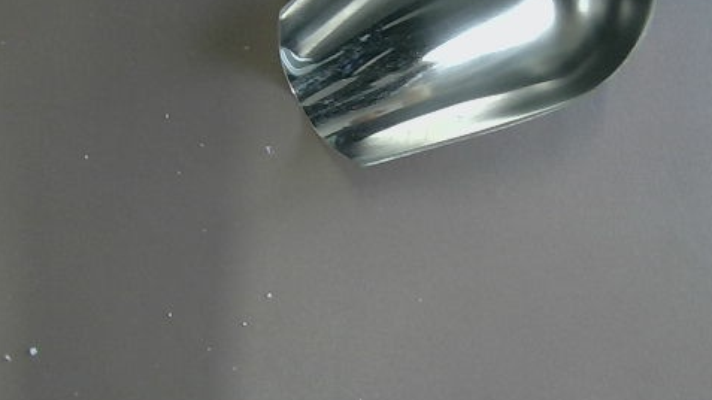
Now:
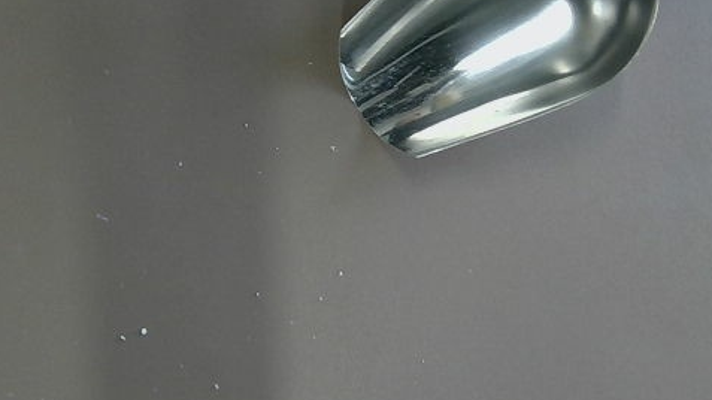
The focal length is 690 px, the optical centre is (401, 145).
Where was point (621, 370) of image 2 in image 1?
out of view
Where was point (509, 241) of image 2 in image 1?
[468, 267]
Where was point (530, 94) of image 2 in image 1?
[501, 99]
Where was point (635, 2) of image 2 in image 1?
out of view
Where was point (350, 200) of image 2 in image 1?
[285, 210]
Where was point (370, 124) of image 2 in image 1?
[313, 124]
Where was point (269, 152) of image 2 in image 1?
[192, 149]
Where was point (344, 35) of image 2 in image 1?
[284, 15]
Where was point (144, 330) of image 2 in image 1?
[33, 350]
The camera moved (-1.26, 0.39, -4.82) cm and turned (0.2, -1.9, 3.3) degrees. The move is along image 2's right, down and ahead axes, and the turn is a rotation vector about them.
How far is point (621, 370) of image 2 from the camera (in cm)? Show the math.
Match in image 1: out of view, so can't triangulate
Estimated depth ≈ 35.5 cm
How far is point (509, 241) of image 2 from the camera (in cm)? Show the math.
Match in image 1: (468, 267)
Lens distortion: small
Corrected for the turn = (468, 267) rotated by (-0.2, 1.9, -3.3) degrees = (498, 265)
Parallax in y = 265 - 241 = 24 px
Pixels from centre = 265 - 145 = 120 px
Depth = (focal length × move down - pixels from centre × move ahead) / parallax = (690 × 0.39 - 120 × (-4.82)) / 24 = (269.1 - (-578.4)) / 24 = 847.5 / 24 = 35.3 cm
